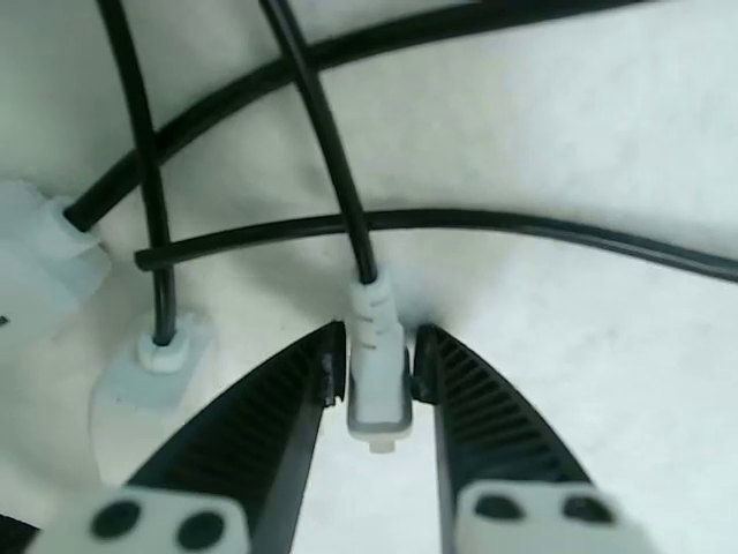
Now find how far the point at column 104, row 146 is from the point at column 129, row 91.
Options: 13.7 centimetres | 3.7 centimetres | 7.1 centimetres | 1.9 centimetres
1.9 centimetres
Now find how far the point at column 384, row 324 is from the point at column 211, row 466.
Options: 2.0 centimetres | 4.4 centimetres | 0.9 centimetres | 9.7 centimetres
4.4 centimetres
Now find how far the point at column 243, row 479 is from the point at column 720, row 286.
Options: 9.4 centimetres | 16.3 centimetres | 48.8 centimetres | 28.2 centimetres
9.4 centimetres
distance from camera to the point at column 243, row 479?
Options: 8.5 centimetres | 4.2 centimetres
8.5 centimetres
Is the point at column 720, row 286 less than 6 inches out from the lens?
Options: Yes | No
Yes
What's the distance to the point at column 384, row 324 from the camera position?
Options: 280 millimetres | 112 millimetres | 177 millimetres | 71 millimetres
112 millimetres
